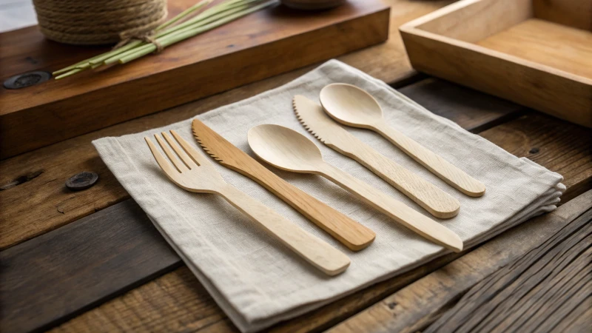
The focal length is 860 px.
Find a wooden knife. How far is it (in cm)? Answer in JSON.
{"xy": [283, 189], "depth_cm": 54.1}
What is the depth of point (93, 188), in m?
0.579
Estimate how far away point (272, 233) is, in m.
0.500
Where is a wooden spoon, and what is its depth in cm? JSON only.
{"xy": [313, 163], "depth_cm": 56.6}
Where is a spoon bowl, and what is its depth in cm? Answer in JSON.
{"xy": [284, 148], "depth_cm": 58.4}
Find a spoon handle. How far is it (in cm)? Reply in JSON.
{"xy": [394, 209], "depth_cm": 51.8}
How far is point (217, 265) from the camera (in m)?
0.489
